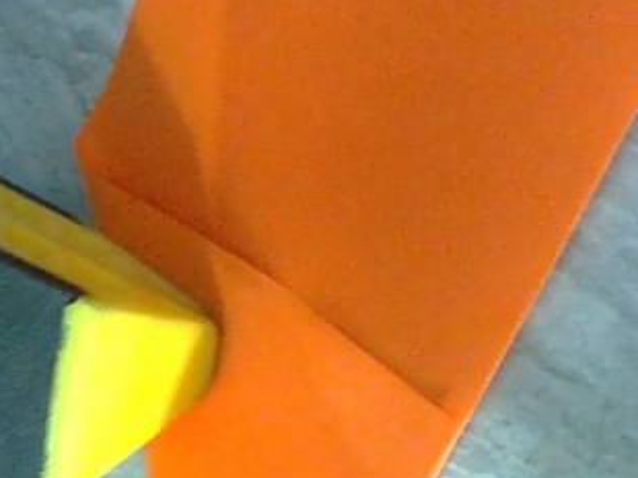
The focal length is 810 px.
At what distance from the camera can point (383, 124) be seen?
0.133 m

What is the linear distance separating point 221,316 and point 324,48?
5.3 centimetres

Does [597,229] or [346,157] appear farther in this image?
[346,157]

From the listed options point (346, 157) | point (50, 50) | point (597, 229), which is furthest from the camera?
point (50, 50)

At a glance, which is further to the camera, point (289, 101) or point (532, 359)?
point (289, 101)

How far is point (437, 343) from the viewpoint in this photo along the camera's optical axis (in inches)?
5.11

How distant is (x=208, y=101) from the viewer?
15.2cm

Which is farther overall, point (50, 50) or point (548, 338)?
point (50, 50)

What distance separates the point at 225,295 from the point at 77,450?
4.0 cm

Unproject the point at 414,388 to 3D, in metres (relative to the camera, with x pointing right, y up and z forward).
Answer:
(0.015, -0.024, 0.132)

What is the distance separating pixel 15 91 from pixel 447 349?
0.115 m

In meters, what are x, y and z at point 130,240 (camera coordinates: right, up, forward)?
(-0.038, 0.000, 0.163)

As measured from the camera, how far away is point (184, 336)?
140 mm

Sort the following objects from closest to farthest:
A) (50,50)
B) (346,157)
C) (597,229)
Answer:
1. (597,229)
2. (346,157)
3. (50,50)

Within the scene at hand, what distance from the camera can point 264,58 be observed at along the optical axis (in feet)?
0.475

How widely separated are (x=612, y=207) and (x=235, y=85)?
0.230ft

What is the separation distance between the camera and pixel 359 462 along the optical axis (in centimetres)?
13.8

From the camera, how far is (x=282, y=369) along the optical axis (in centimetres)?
14.5

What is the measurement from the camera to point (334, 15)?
0.450ft

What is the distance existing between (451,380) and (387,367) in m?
0.011

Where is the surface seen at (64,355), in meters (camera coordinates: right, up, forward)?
(-0.038, -0.017, 0.119)

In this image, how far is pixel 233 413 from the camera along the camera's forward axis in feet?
0.496
